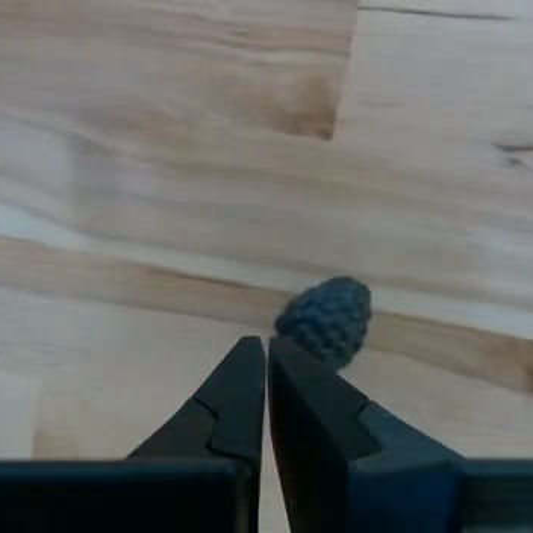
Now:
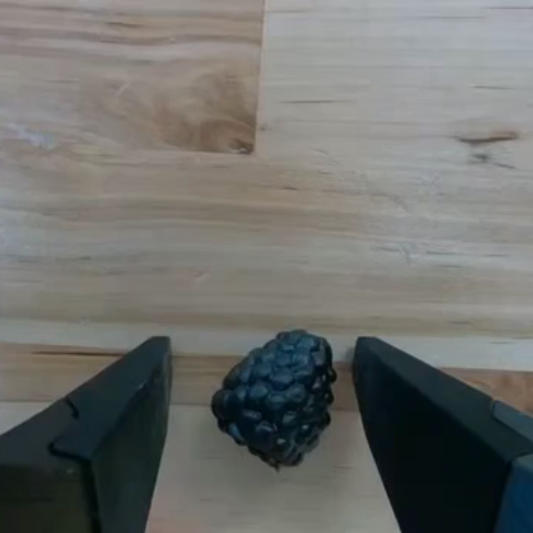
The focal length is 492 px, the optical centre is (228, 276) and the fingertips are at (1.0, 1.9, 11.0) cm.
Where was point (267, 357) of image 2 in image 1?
[320, 295]
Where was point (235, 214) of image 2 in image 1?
[312, 184]
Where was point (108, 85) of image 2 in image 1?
[228, 78]
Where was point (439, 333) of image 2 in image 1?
[460, 298]
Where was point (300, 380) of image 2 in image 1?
[343, 309]
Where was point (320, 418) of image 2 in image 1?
[355, 342]
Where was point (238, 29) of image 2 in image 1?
[331, 44]
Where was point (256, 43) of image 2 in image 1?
[344, 56]
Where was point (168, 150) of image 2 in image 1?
[268, 130]
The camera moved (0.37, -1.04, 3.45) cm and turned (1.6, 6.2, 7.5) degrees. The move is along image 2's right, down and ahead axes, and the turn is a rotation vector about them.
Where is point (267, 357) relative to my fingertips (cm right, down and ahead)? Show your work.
Match in image 1: (320, 295)
Lens distortion: small
Without the rotation = (320, 295) rotated by (-1.6, -6.2, -7.5) degrees = (269, 300)
Disparity in y = 300 - 357 = -57 px
Pixels from centre = 300 - 276 = 24 px
Depth = (focal length * move down - pixels from centre * move ahead) / disparity = (492 * (-1.04) - 24 * 3.45) / (-57) = (-511.68 - 82.8) / (-57) = -594.48 / (-57) = 10.4 cm
Right of the camera = (x - centre x) * depth / focal length = (267 - 228) * 10.4 / 492 = 0.8 cm
Down from the camera = (y - centre y) * depth / focal length = (357 - 276) * 10.4 / 492 = 1.7 cm
Offset = (right, down, depth) - fingertips = (0.8, 1.7, 10.4) - (1.0, 1.9, 11.0) = (-0.2, -0.2, -0.6) cm
Would closing now pinch that exact spot? yes
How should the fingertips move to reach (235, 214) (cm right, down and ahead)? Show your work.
Match in image 1: (312, 184)
Lens distortion: small
Without the rotation = (312, 184) rotated by (-1.6, -6.2, -7.5) degrees = (246, 193)
Disparity in y = 193 - 214 = -21 px
Pixels from centre = 193 - 276 = -83 px
Depth = (focal length * move down - pixels from centre * move ahead) / disparity = (492 * (-1.04) - (-83) * 3.45) / (-21) = (-511.68 - (-286.35)) / (-21) = -225.33 / (-21) = 10.7 cm
Right of the camera = (x - centre x) * depth / focal length = (235 - 228) * 10.7 / 492 = 0.2 cm
Down from the camera = (y - centre y) * depth / focal length = (214 - 276) * 10.7 / 492 = -1.3 cm
Offset = (right, down, depth) - fingertips = (0.2, -1.3, 10.7) - (1.0, 1.9, 11.0) = (-0.8, -3.2, -0.3) cm
Would closing now pinch that exact spot? no
